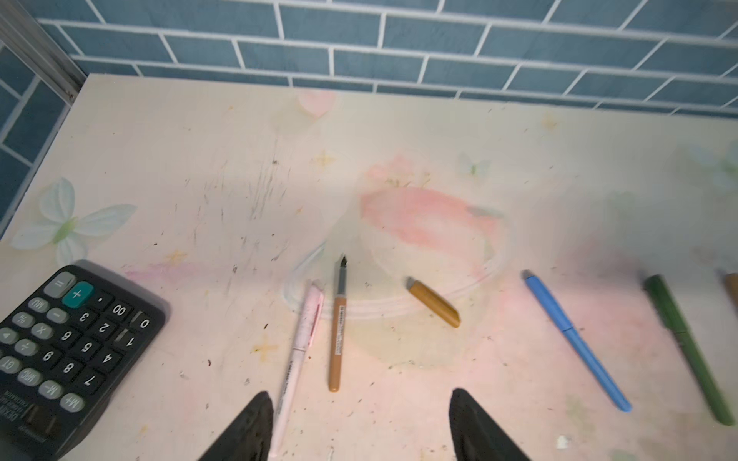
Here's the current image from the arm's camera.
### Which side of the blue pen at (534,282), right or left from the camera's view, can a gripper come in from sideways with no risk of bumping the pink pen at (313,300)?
Right

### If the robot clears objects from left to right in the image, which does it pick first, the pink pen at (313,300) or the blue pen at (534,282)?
The pink pen

